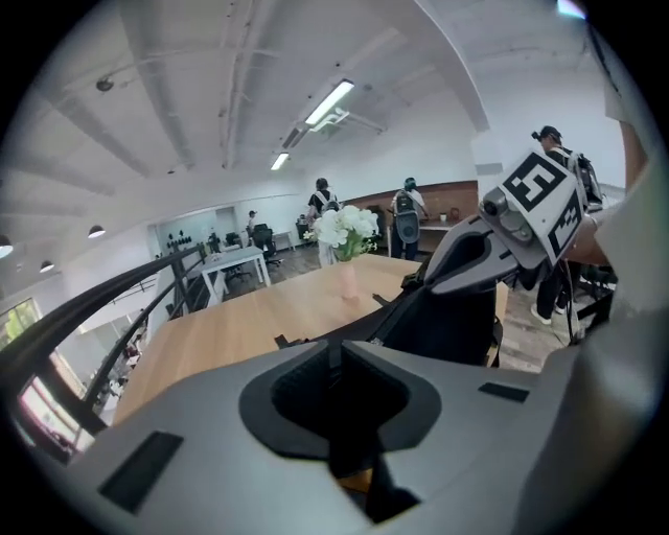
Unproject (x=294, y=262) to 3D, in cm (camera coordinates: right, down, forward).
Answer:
(-104.6, -7.7, 400.1)

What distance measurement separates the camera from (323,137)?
3317 mm

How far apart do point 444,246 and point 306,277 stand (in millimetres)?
646

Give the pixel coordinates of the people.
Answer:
(408,214)

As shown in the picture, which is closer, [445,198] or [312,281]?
[312,281]

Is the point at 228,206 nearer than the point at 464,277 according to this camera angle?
No

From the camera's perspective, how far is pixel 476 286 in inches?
5.00

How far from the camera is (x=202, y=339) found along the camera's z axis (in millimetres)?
375

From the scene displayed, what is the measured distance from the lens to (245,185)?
14.724ft

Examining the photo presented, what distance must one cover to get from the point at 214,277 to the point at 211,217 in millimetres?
2901

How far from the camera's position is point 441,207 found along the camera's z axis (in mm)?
2417

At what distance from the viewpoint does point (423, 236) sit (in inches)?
113.46

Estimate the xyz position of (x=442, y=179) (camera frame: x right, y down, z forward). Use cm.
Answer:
(186.9, -150.2, 220.9)

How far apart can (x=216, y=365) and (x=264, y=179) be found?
585.9cm

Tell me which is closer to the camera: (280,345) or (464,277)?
(464,277)

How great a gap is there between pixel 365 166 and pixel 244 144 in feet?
10.708

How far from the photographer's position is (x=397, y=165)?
108.28 inches

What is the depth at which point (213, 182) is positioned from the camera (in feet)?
12.999
